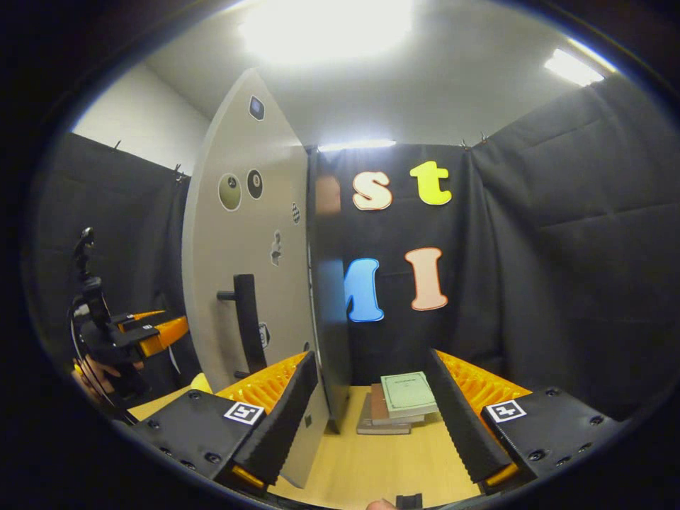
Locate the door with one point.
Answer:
(248, 269)

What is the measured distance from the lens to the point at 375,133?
114.1cm

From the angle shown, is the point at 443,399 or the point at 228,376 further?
the point at 228,376

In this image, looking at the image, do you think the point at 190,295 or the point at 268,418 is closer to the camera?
the point at 268,418

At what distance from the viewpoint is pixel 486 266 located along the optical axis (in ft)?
2.53

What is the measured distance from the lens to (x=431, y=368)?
0.401 ft

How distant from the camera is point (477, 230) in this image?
0.83m

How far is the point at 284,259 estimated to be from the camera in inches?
14.10

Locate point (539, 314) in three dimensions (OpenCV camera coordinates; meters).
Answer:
(0.647, 0.225, 0.505)

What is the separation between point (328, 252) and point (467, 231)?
2.120ft

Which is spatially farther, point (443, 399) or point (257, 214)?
point (257, 214)

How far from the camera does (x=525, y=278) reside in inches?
23.01

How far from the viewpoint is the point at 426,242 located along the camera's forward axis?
896mm

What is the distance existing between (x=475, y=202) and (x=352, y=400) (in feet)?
3.43

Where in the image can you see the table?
(375, 460)

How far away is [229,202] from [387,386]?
28.80 inches

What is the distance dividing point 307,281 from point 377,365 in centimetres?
63.1

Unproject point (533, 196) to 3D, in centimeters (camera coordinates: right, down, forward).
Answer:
(65.7, -24.1, 54.5)

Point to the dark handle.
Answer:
[247,323]

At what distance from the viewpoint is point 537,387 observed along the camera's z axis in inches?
16.13
